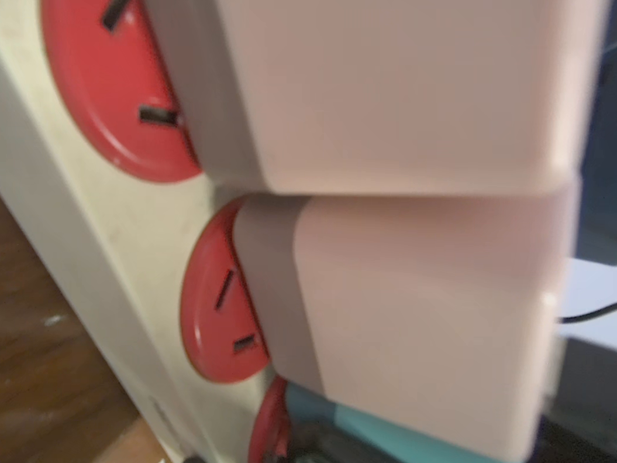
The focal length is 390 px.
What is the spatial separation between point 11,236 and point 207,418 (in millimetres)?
52

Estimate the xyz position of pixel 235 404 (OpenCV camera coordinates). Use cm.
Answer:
(-1.7, 3.6, 8.6)

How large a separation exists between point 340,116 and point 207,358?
2.01 inches

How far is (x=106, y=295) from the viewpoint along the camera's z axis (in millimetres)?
66

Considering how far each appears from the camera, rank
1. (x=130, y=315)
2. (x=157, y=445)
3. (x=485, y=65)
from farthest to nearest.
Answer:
(x=157, y=445) → (x=130, y=315) → (x=485, y=65)

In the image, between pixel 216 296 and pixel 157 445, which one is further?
pixel 157 445

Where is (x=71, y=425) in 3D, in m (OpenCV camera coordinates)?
(-0.055, 0.042, 0.082)

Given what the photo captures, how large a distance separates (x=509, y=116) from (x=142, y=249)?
5.2cm

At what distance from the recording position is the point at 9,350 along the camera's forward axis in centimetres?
6.8

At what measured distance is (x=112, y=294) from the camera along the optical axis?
6.4 centimetres

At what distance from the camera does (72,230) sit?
0.058 meters

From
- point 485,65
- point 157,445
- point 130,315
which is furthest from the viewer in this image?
point 157,445

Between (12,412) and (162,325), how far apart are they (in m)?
0.039

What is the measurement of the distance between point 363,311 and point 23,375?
69 mm

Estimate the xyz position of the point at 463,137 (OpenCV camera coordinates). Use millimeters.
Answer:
(15, -9, 45)

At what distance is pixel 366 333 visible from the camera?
6.9 cm

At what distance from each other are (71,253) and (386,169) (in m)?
0.053

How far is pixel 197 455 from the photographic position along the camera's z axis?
3.53 inches

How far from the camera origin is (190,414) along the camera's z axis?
7.6cm

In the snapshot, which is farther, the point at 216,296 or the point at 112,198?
the point at 216,296

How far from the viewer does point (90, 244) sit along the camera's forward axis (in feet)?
0.189

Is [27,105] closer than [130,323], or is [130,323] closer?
[27,105]

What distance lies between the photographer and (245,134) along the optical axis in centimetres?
5.5
